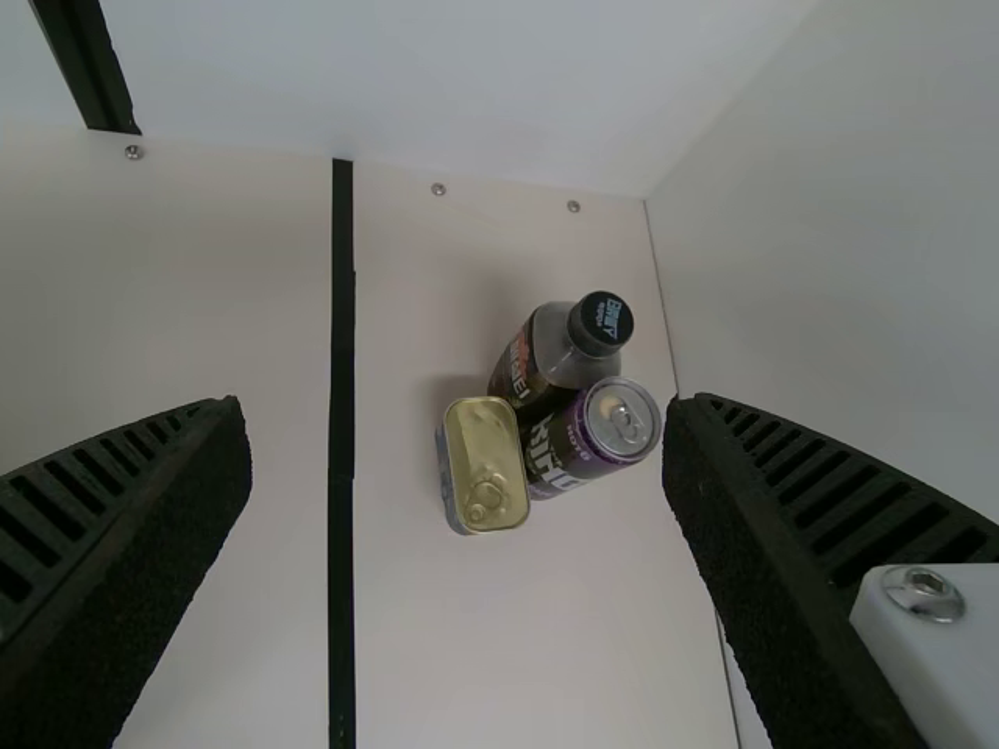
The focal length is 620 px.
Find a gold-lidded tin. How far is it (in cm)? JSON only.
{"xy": [479, 464], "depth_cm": 45.0}
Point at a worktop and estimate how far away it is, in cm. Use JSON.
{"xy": [515, 624], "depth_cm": 46.5}
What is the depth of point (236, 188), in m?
0.517
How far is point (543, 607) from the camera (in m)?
0.477
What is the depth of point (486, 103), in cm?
51.1
